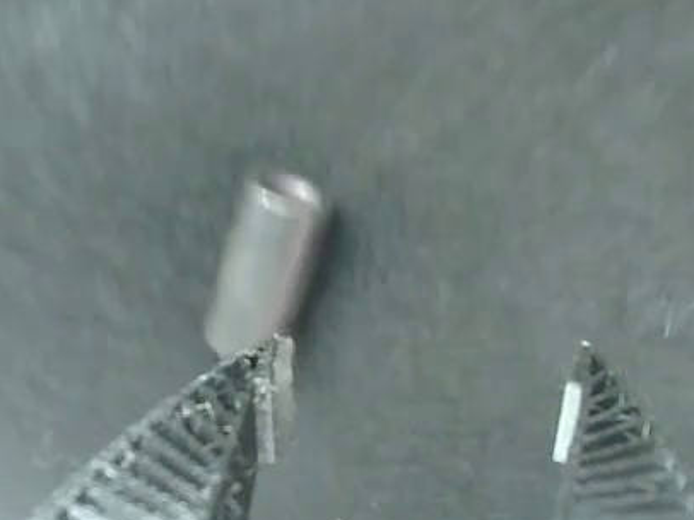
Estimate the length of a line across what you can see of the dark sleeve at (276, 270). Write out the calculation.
True span: about 2.3 cm
Opposite edges: (221, 254), (307, 280)
Span in the image = sqrt((307 - 221)^2 + (280 - 254)^2) = 90 px
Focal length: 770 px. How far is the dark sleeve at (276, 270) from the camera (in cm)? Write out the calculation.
Distance = focal length * true span / span in the image = 770 * 2.3 / 90 = 19.7 cm
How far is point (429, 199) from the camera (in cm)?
16.8
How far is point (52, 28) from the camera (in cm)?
19.5
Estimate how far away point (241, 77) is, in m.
0.18
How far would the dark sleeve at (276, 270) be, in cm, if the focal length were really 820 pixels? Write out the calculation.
Distance = focal length * true span / span in the image = 820 * 2.3 / 90 = 21.0 cm
